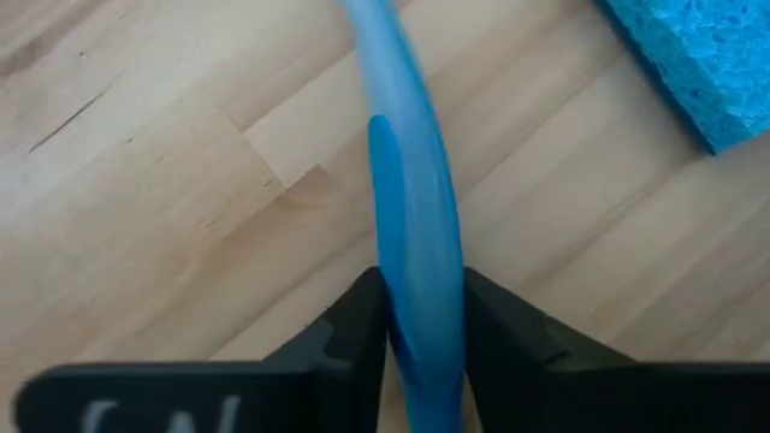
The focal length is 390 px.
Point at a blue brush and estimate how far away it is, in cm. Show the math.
Pixel: (418, 226)
Edge pixels: (376, 219), (455, 207)
Size in pixels = √((455 − 376)² + (219 − 207)²) = 80 px
Real size ≈ 2.0 cm
Distance = focal length × real size ÷ size in pixels = 390 × 2.0 ÷ 80 = 9.8 cm
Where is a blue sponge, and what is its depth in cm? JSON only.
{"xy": [699, 40], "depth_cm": 10.1}
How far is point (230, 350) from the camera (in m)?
0.11
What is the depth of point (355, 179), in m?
0.11
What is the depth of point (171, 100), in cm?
11.7
